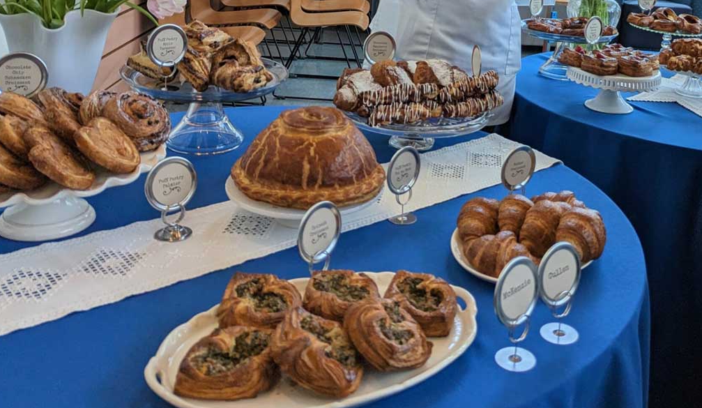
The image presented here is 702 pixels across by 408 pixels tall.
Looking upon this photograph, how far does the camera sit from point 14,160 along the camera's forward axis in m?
1.06

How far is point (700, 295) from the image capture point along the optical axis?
5.62 ft

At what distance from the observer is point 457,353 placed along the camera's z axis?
0.84 metres

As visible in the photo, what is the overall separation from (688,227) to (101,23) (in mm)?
1511

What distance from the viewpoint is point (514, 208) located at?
3.78ft

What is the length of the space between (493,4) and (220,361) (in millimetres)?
1556

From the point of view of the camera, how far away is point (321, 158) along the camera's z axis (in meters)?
1.17

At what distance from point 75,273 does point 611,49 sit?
6.25 feet

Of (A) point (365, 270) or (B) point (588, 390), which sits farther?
(A) point (365, 270)

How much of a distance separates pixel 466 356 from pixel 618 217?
597mm

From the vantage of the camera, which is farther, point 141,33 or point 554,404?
point 141,33

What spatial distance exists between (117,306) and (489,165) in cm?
93

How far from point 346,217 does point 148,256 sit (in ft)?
1.22

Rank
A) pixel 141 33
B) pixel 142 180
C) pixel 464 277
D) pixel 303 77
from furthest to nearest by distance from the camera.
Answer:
pixel 303 77, pixel 141 33, pixel 142 180, pixel 464 277

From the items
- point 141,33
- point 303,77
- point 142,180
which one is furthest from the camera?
point 303,77

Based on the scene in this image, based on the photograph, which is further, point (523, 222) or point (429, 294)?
point (523, 222)

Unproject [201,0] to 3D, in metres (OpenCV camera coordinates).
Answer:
(-0.91, -1.24, 4.09)

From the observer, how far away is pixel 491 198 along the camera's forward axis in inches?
55.0

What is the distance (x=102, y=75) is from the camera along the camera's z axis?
3.27m

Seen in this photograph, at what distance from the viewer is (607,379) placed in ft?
3.08

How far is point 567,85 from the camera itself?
2.38m

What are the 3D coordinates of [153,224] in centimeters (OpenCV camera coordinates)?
(-36, 4, 123)

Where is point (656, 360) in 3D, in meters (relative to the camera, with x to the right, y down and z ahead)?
(0.77, 0.39, 1.71)
